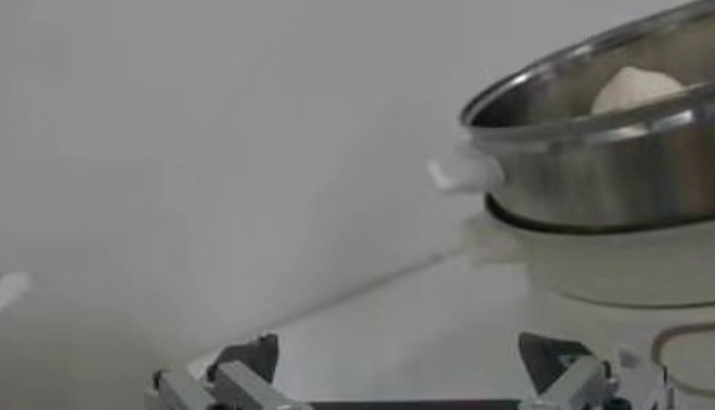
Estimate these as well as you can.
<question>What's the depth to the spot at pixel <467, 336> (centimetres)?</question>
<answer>Looks like 58.4 centimetres.</answer>
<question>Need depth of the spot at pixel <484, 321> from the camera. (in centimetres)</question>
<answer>59.7 centimetres from the camera.</answer>
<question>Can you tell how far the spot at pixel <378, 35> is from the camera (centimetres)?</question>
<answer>Depth: 70.8 centimetres.</answer>
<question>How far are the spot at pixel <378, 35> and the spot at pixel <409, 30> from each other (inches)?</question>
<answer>Around 1.5 inches, point to point.</answer>
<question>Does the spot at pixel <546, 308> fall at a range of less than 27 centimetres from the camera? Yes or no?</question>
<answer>No</answer>
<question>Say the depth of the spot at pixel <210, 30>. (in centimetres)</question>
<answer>Depth: 70.1 centimetres.</answer>
